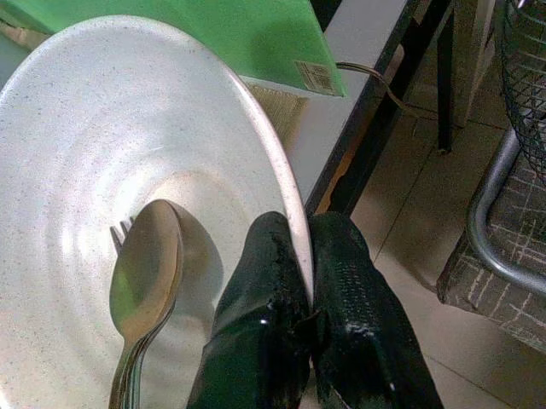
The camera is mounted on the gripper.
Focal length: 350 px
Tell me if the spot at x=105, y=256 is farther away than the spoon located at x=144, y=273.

Yes

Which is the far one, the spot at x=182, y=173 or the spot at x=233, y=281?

The spot at x=182, y=173

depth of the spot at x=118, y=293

Approximately 154 millimeters

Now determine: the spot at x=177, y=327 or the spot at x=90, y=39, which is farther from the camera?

The spot at x=177, y=327

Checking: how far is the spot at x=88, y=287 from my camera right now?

Approximately 170 millimeters

